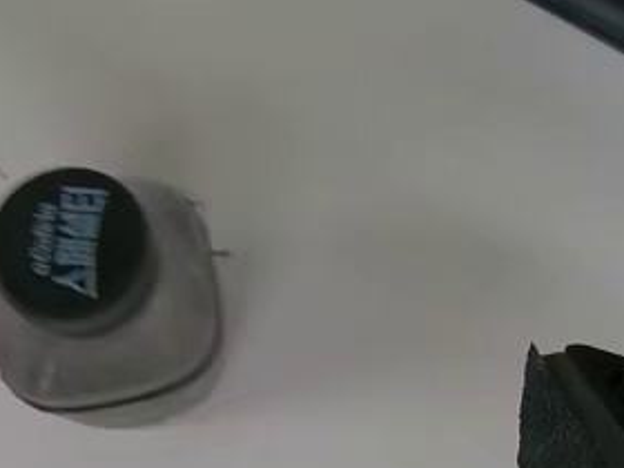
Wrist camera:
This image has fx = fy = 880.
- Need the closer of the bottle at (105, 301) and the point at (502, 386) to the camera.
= bottle at (105, 301)
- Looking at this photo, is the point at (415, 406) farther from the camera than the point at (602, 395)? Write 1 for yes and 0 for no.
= 1
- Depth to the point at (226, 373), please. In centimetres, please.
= 36.0
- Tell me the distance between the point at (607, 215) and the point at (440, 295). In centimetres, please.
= 8.5
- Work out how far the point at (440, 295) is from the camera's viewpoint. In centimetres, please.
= 37.7
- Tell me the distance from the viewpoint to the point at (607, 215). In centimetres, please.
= 39.4
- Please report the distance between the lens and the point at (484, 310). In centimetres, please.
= 37.7
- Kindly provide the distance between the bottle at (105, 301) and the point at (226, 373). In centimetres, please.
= 16.4
